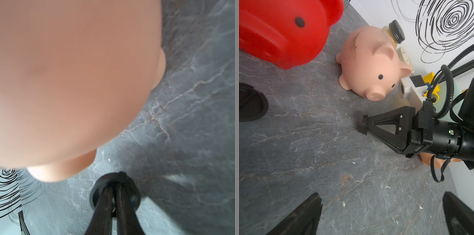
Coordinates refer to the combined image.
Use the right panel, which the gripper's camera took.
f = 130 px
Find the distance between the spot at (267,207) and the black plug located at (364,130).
approximately 151 millimetres
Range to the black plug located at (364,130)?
approximately 239 millimetres
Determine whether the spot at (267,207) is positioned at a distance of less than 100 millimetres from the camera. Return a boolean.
false
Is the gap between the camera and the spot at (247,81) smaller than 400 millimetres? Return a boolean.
true
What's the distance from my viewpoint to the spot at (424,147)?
approximately 170 millimetres
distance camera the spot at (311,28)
approximately 128 millimetres
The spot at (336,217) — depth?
approximately 166 millimetres
